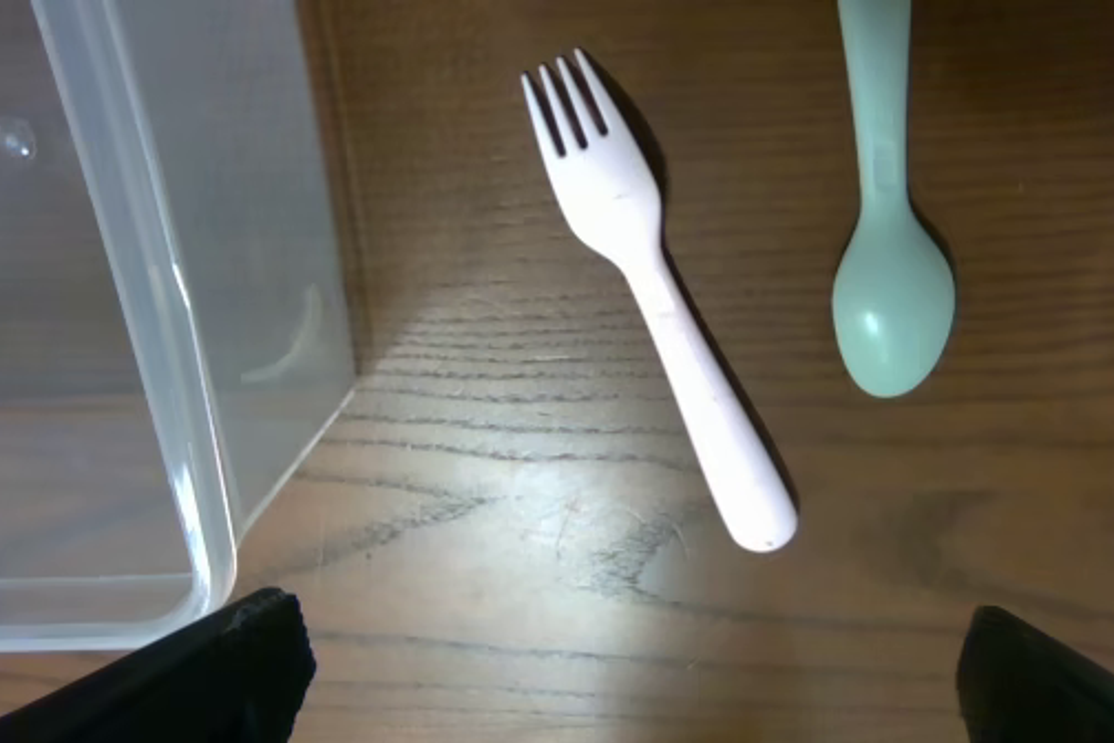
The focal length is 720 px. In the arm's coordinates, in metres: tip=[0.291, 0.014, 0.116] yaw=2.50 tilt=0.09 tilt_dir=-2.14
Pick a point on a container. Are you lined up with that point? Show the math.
Container: at (87, 467)
Spot straight below the gripper: (628, 370)
Error right in the image ≈ -0.176 m
Error up in the image ≈ -0.035 m
Image right, in the arm's axes = (cos(yaw), sin(yaw)) = (cos(2.50), sin(2.50)) = (-0.801, 0.598)
Image up, in the arm's axes = (-sin(yaw), cos(yaw)) = (-0.598, -0.801)
Move = error right × image right + error up × image up = -0.176 × (-0.801, 0.598) + (-0.035) × (-0.598, -0.801) = (0.162, -0.077) m
Target = tip + move = (0.291, 0.014) + (0.162, -0.077) = (0.453, -0.063) m
Length of the move = √(0.162² + (-0.077)²) = 0.179 m
Lined up (within 0.02 m)? 0.179 ≥ 0.02, so no
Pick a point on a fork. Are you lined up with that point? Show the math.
Fork: at (602, 180)
Spot straight below the gripper: (628, 370)
Error right in the image ≈ -0.007 m
Error up in the image ≈ 0.056 m
Image right, in the arm's axes = (cos(yaw), sin(yaw)) = (cos(2.50), sin(2.50)) = (-0.801, 0.598)
Image up, in the arm's axes = (-sin(yaw), cos(yaw)) = (-0.598, -0.801)
Move = error right × image right + error up × image up = -0.007 × (-0.801, 0.598) + 0.056 × (-0.598, -0.801) = (-0.028, -0.049) m
Target = tip + move = (0.291, 0.014) + (-0.028, -0.049) = (0.263, -0.035) m
Length of the move = √((-0.028)² + (-0.049)²) = 0.056 m
Lined up (within 0.02 m)? 0.056 ≥ 0.02, so no
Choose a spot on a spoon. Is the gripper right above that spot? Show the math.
Spoon: at (891, 295)
Spot straight below the gripper: (628, 370)
Error right in the image ≈ 0.072 m
Error up in the image ≈ 0.027 m
Image right, in the arm's axes = (cos(yaw), sin(yaw)) = (cos(2.50), sin(2.50)) = (-0.801, 0.598)
Image up, in the arm's axes = (-sin(yaw), cos(yaw)) = (-0.598, -0.801)
Move = error right × image right + error up × image up = 0.072 × (-0.801, 0.598) + 0.027 × (-0.598, -0.801) = (-0.074, 0.021) m
Target = tip + move = (0.291, 0.014) + (-0.074, 0.021) = (0.217, 0.035) m
Length of the move = √((-0.074)² + 0.021²) = 0.077 m
Lined up (within 0.02 m)? 0.077 ≥ 0.02, so no
